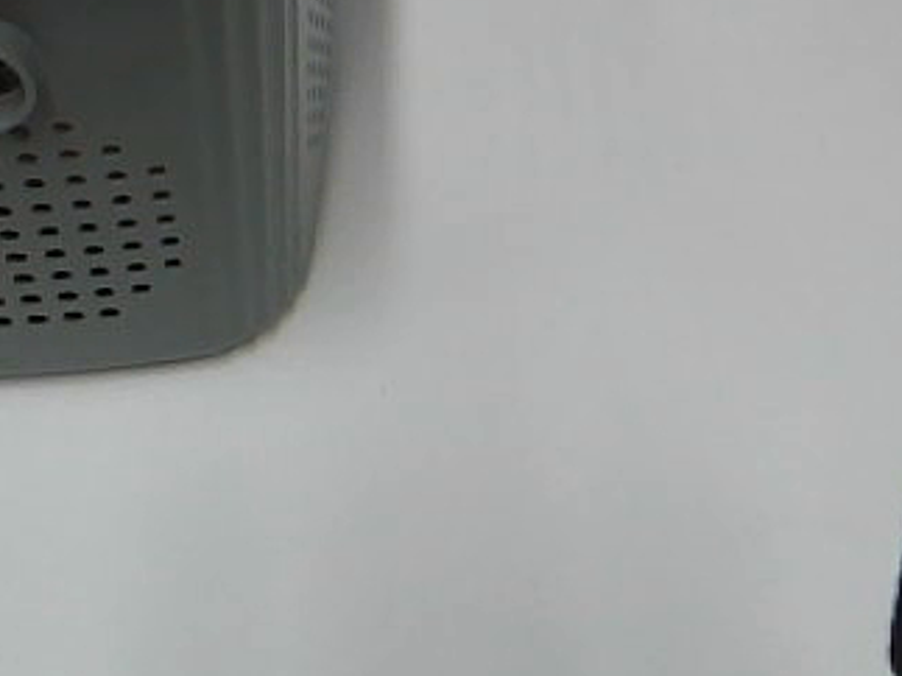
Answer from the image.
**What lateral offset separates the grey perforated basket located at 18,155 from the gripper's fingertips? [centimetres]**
left 7.8

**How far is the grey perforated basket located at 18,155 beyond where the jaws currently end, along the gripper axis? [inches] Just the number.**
8.7

